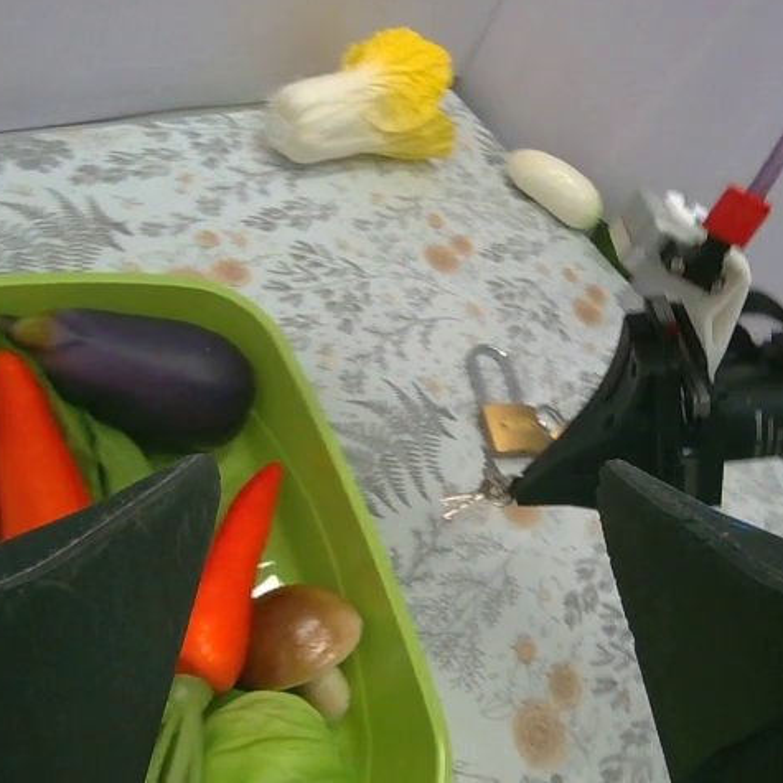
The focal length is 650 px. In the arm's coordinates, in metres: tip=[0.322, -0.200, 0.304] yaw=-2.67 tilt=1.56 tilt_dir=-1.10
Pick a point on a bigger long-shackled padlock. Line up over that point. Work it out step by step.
Bigger long-shackled padlock: at (515, 429)
Where the gripper would land: (217, 684)
Offset right in the picture ≈ 0.218 m
Offset up in the picture ≈ 0.246 m
Picture right, in the arm's axes = (cos(yaw), sin(yaw)) = (cos(-2.67), sin(-2.67)) = (-0.891, -0.454)
Picture up, in the arm's axes = (-sin(yaw), cos(yaw)) = (0.454, -0.891)
Move = offset right * picture right + offset up * picture up = 0.218 * (-0.891, -0.454) + 0.246 * (0.454, -0.891) = (-0.083, -0.318) m
Target = tip + move = (0.322, -0.200) + (-0.083, -0.318) = (0.239, -0.518) m
Distance to move = sqrt((-0.083)^2 + (-0.318)^2) = 0.329 m
Lined up already (within 0.02 m)? 0.329 >= 0.02, so no
